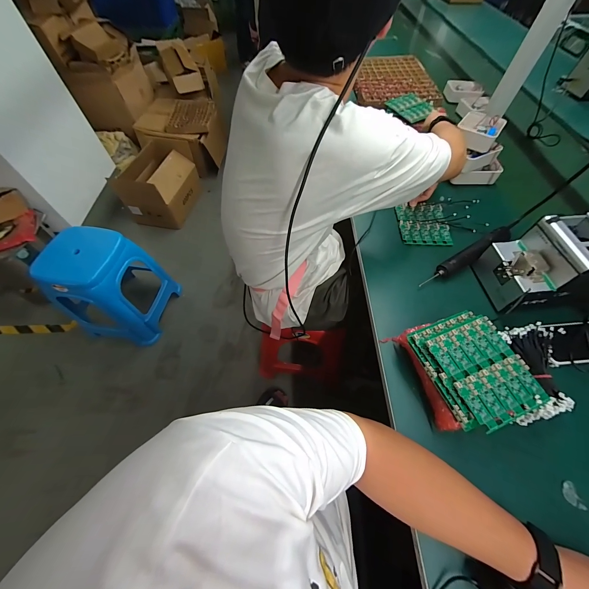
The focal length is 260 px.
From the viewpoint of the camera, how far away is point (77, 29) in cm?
160.2

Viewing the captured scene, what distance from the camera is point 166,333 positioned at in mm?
1311

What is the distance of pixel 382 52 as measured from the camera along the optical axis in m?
1.448

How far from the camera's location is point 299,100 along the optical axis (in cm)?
38.4

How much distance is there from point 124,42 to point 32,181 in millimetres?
1332

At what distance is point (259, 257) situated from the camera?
22.37 inches

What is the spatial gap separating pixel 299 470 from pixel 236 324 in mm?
1159

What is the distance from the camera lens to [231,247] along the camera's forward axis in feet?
1.984

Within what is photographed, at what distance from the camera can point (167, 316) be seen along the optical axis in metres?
1.318

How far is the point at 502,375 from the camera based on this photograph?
15.30 inches

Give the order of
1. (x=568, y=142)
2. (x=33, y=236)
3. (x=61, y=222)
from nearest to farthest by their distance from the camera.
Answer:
(x=568, y=142)
(x=33, y=236)
(x=61, y=222)

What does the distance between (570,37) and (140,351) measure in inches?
111.86

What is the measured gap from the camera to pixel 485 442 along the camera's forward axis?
1.370ft

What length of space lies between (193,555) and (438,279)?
613 millimetres

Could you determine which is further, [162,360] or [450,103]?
[162,360]

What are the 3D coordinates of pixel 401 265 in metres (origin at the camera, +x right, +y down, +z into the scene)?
(0.255, -0.069, 0.611)

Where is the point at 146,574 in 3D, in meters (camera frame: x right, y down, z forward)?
(-0.072, 0.136, 0.125)

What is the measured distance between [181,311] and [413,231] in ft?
3.831

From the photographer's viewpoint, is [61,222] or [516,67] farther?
[61,222]

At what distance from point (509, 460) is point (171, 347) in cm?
132.5

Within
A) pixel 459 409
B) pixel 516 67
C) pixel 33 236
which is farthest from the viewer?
pixel 33 236

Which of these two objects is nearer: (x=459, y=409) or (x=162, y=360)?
(x=459, y=409)

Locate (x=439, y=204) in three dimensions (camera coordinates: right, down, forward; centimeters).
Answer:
(39.1, -24.2, 69.1)
